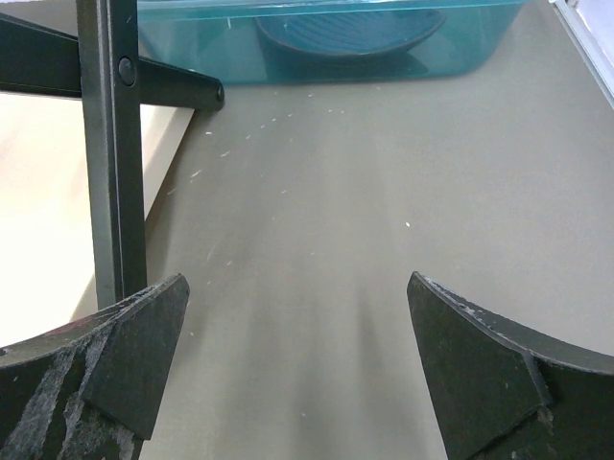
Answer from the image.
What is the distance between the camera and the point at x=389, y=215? 10.0 inches
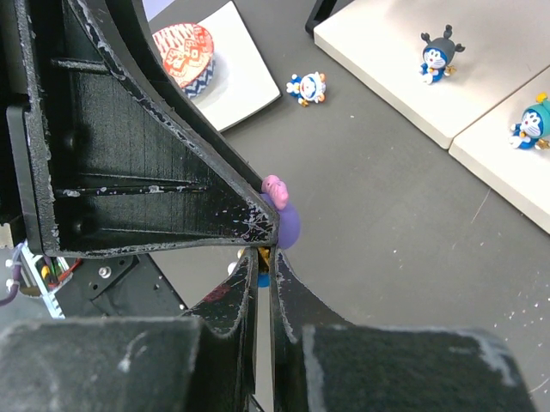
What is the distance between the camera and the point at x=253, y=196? 5.3 inches
